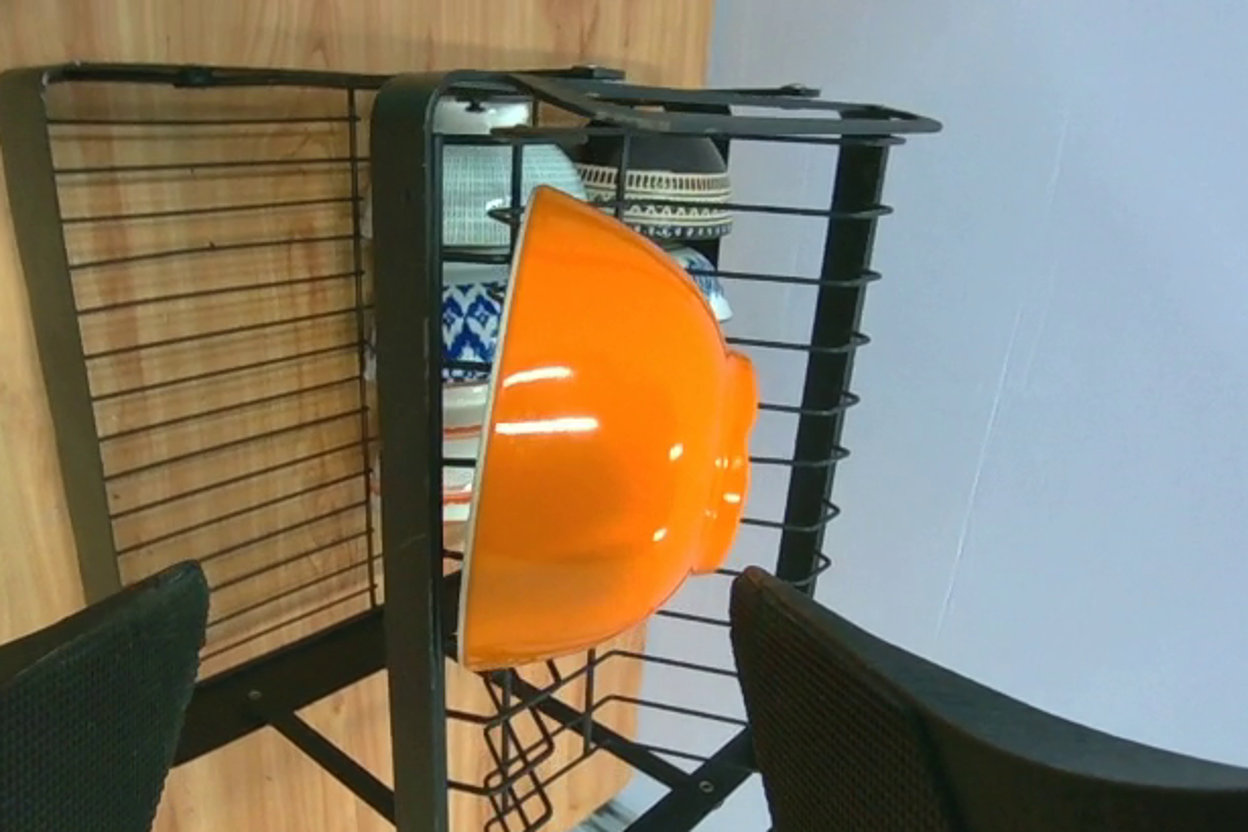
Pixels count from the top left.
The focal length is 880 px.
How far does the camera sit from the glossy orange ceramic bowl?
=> ~18.6 centimetres.
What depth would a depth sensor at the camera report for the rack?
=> ~38.0 centimetres.
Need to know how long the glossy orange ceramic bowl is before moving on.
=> ~9.7 centimetres.
